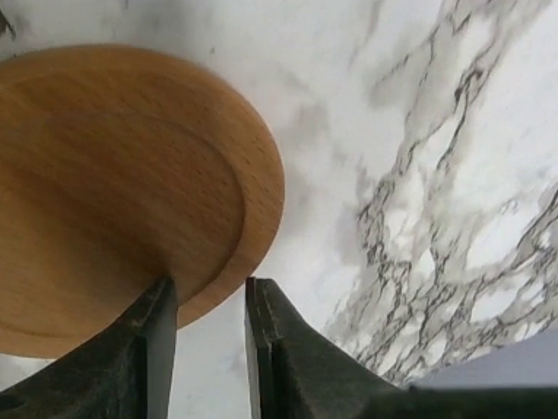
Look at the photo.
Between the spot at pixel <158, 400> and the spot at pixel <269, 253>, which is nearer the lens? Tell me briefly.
the spot at pixel <158, 400>
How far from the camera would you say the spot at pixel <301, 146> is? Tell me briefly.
Maybe 14.2cm.
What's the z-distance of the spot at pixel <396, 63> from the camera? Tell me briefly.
About 13.5cm.
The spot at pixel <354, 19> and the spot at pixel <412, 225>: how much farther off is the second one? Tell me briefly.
by 5.8cm
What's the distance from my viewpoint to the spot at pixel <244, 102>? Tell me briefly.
About 12.4cm from the camera.
